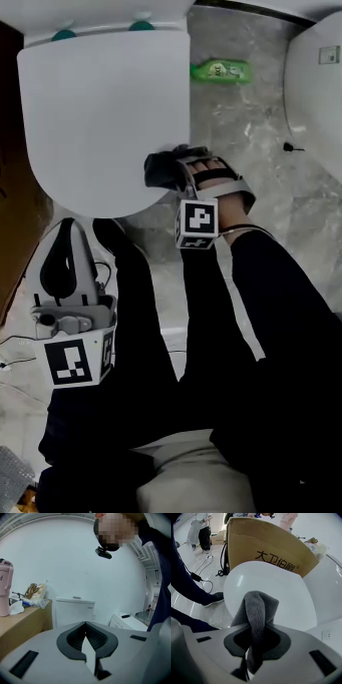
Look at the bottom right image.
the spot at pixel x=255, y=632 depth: 82 mm
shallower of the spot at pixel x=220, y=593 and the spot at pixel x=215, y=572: the spot at pixel x=220, y=593
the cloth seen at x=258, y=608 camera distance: 95 mm
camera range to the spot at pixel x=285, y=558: 293 mm
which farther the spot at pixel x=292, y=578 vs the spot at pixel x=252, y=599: the spot at pixel x=292, y=578
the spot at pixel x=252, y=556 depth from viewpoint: 311 mm
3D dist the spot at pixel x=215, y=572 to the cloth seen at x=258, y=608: 966 mm
